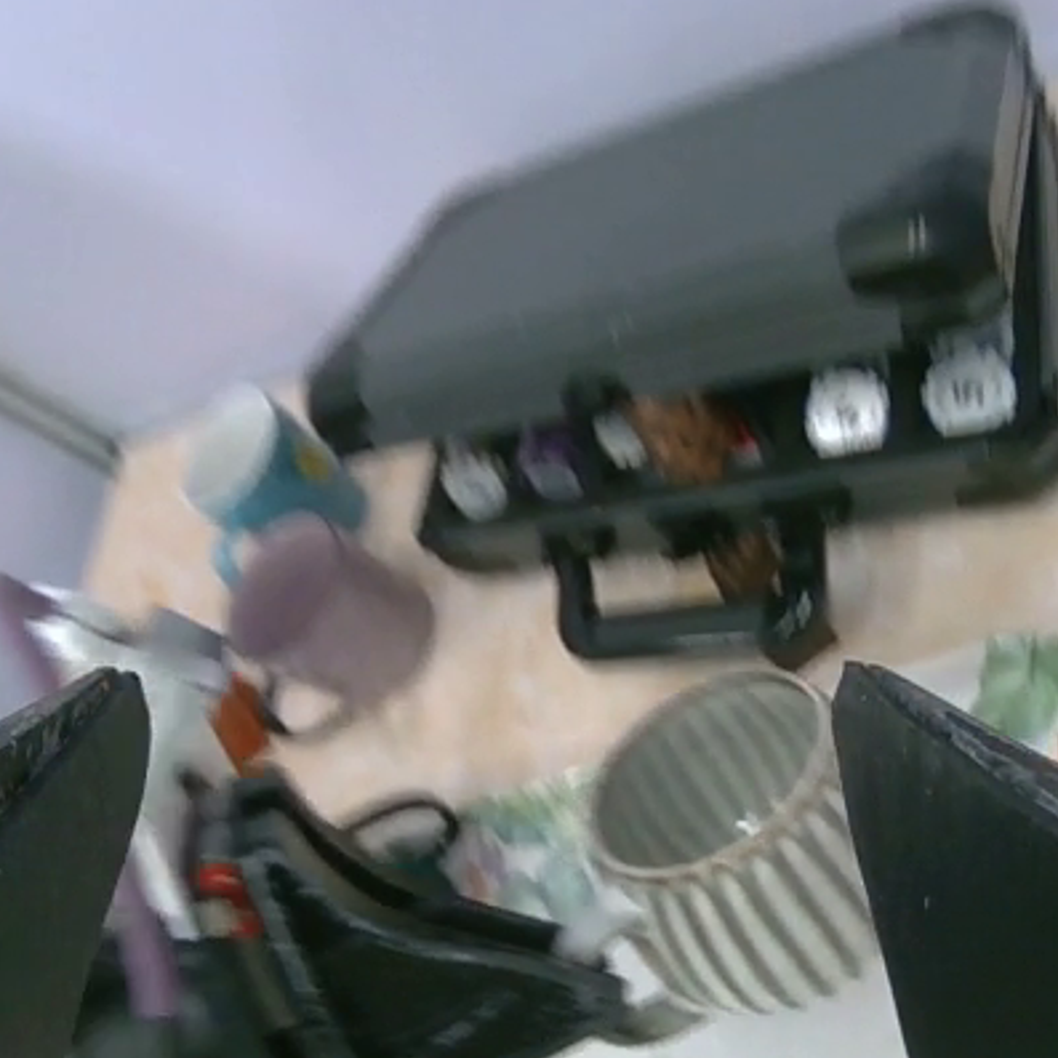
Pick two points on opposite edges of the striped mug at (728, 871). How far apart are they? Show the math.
True size ~ 10.6 cm
Opposite edges: (692, 688), (756, 1010)
Size in pixels = sqrt((756 - 692)**2 + (1010 - 688)**2) = 328 px
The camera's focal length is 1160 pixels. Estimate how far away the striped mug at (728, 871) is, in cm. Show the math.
Depth = focal length * true size / size in pixels = 1160 * 10.6 / 328 = 37.5 cm
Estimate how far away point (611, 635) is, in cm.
54.1
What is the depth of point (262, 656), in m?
0.64
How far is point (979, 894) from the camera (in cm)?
10.5
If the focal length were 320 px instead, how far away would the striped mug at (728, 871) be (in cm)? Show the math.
Depth = focal length * true size / size in pixels = 320 * 10.6 / 328 = 10.3 cm
